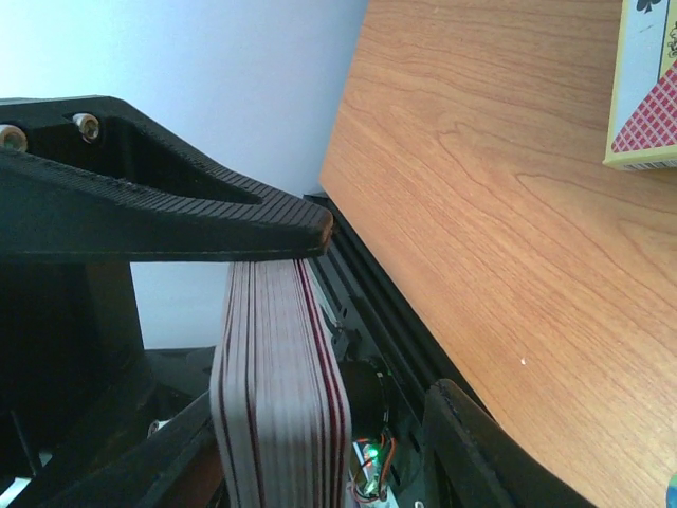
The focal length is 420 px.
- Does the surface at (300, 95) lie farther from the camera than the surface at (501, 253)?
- yes
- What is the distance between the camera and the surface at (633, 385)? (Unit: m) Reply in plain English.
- Around 0.170 metres.
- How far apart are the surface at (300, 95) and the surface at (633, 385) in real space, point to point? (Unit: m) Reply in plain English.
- Somewhere around 0.435 metres.
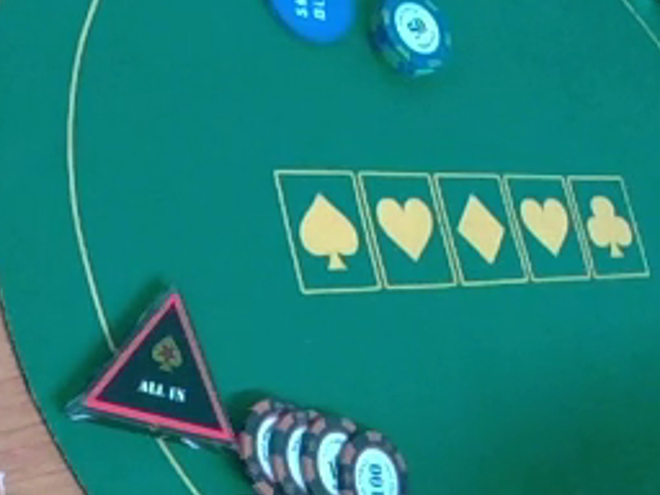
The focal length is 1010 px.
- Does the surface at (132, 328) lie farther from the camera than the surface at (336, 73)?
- no
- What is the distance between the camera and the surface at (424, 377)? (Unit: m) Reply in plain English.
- Around 0.446 metres.
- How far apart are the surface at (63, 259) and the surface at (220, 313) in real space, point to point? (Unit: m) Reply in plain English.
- Somewhere around 0.067 metres.
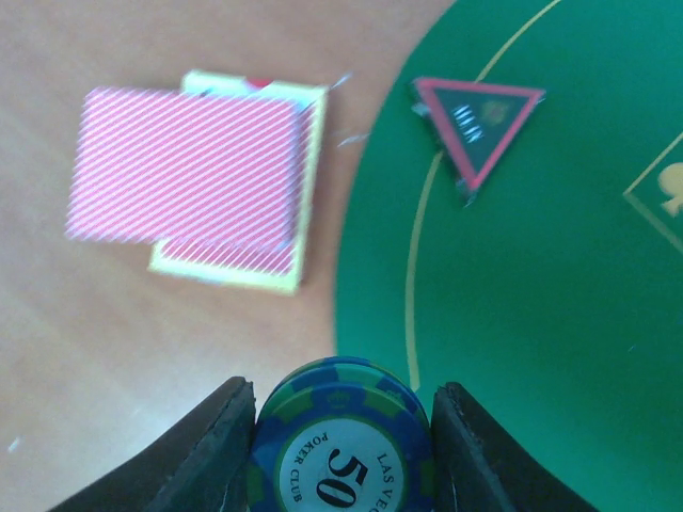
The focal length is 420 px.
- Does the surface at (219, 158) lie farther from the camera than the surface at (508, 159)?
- no
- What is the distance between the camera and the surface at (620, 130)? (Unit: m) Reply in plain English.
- Around 0.210 metres.
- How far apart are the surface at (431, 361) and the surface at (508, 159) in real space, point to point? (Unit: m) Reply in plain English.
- Somewhere around 0.106 metres.
